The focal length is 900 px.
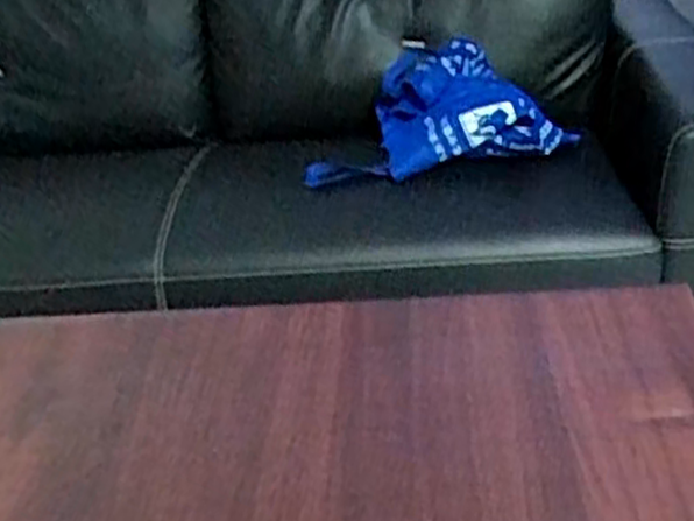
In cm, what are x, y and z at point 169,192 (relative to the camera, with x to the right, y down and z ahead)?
(-42.1, -16.1, 221.4)

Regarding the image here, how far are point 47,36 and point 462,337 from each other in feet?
5.460

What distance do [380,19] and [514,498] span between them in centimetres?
165.9

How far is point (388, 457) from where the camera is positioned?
1.610 ft

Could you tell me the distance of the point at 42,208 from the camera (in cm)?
224.0

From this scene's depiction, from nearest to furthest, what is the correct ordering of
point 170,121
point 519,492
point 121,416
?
point 519,492 → point 121,416 → point 170,121

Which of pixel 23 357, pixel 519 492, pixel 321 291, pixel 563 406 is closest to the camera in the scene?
pixel 519 492

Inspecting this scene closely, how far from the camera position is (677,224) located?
4.574 ft

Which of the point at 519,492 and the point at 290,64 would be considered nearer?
the point at 519,492

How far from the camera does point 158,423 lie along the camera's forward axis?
545 mm

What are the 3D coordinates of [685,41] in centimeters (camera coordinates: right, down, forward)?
(65.1, -42.3, 168.4)

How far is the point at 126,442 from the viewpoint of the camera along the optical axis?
0.534 m

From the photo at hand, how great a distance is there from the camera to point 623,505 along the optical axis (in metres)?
0.435

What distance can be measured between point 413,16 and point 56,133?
85.6 centimetres

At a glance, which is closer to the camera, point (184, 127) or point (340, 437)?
point (340, 437)

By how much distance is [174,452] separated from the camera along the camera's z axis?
521mm

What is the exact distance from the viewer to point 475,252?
58.30 inches

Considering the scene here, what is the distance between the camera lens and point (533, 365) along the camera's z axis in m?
0.544

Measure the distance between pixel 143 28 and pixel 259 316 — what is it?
154.5 centimetres

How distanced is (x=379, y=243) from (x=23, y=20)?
0.936m

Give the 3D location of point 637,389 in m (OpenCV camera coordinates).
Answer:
(0.169, 0.076, 0.512)

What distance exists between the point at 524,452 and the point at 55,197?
76.12 inches

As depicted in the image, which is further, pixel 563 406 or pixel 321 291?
pixel 321 291
